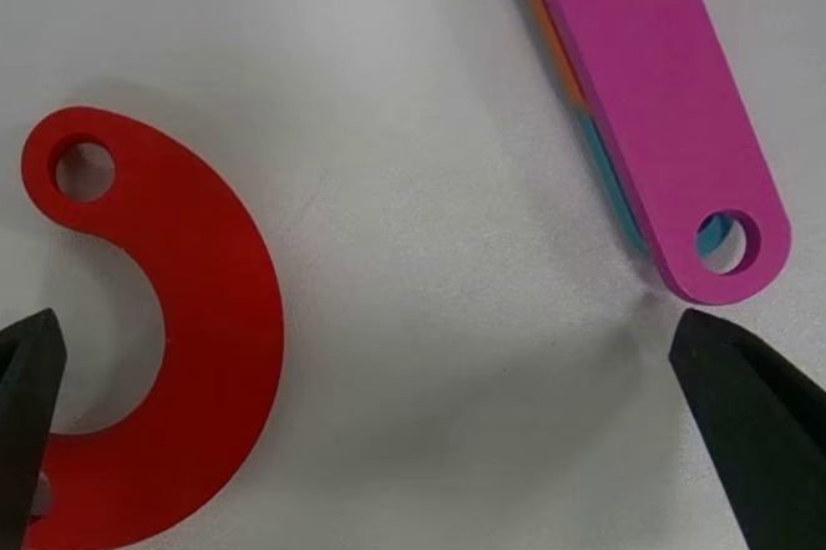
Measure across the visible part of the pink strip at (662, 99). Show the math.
Real span ≈ 2.1 cm
Edges: (595, 126), (731, 72)
Span in the image = √((731 - 595)² + (126 - 72)²) = 146 px
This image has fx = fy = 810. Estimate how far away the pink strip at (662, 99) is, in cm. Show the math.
Distance = focal length × real span / span in the image = 810 × 2.1 / 146 = 11.7 cm
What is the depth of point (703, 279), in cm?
11.9
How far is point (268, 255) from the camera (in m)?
0.124
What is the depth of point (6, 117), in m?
0.126
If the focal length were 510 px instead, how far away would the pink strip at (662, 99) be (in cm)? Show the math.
Distance = focal length × real span / span in the image = 510 × 2.1 / 146 = 7.3 cm
